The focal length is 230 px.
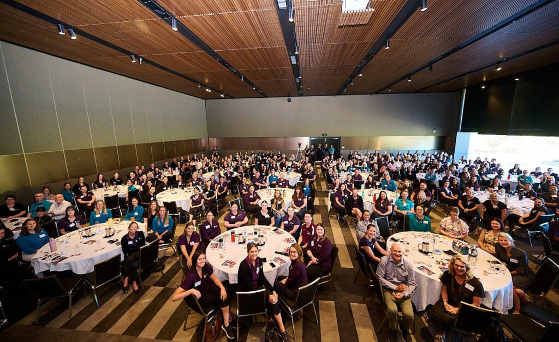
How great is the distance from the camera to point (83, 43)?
7285mm

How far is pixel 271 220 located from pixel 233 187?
621 centimetres

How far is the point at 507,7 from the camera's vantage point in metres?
5.28

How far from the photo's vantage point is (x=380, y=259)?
14.0 ft

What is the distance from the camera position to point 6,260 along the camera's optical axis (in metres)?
4.53

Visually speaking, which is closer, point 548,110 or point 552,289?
point 552,289

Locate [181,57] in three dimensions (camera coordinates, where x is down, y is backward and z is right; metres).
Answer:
(-4.34, -8.60, -3.73)

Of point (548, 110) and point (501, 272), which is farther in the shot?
point (548, 110)

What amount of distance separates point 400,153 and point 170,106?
1848 cm

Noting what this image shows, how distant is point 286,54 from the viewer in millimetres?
8492

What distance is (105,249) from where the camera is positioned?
473cm

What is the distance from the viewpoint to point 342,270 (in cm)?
541

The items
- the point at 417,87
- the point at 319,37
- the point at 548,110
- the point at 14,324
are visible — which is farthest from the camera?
the point at 417,87

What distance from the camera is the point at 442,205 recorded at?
9984mm

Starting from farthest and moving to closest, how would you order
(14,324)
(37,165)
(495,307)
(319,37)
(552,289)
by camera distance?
1. (37,165)
2. (319,37)
3. (552,289)
4. (14,324)
5. (495,307)

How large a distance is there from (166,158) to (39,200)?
8.62 m

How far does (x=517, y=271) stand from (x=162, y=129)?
17.3 metres

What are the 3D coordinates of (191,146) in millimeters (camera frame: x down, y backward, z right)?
(-2081, -18922, -7342)

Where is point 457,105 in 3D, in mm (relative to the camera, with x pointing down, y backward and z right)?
(-5180, -17781, 13992)

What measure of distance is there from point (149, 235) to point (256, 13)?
602cm

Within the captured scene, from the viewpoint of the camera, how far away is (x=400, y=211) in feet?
22.3

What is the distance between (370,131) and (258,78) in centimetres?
1180

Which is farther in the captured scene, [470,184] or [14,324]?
[470,184]
